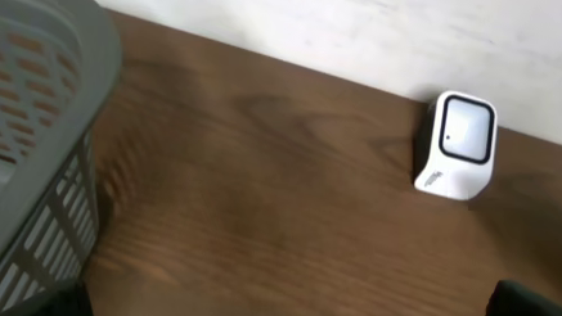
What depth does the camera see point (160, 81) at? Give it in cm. Roughly 57.0 cm
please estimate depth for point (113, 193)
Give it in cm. Roughly 48.2 cm
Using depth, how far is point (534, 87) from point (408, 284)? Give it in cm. Roughly 33.6 cm
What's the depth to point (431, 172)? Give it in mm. Roughly 535 mm
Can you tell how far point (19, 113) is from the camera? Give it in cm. Roughly 38.9 cm
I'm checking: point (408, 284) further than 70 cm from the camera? No
